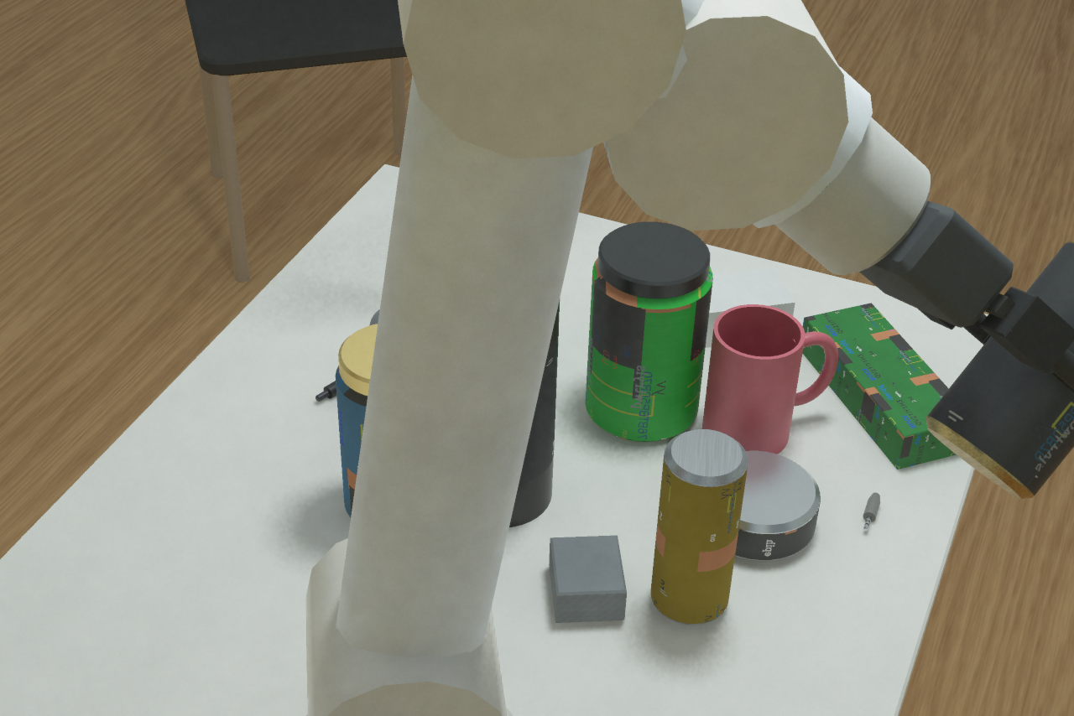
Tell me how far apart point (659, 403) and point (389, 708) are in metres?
0.42

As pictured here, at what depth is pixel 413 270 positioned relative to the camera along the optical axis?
694mm

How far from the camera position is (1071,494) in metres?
2.57

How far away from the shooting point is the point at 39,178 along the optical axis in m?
3.25

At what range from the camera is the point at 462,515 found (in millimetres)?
768

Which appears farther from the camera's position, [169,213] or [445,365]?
[169,213]

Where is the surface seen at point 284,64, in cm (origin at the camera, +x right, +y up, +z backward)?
(-43.1, 50.2, -272.7)

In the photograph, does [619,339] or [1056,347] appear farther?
[619,339]

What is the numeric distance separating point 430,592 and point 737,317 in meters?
0.47

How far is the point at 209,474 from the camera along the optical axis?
117.3 centimetres

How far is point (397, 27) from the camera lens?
110.59 inches

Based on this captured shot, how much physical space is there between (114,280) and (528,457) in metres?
2.04

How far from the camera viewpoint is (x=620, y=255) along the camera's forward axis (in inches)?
45.09

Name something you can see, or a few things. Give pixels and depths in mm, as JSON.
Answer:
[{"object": "block", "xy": [587, 578], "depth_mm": 1059}, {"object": "mug", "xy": [759, 383], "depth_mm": 1153}]

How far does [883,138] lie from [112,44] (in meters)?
3.25

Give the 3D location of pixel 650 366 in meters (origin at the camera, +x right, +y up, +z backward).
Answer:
(0.083, -0.006, -1.161)

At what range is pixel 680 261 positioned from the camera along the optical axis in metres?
1.14

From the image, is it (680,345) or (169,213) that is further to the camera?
(169,213)
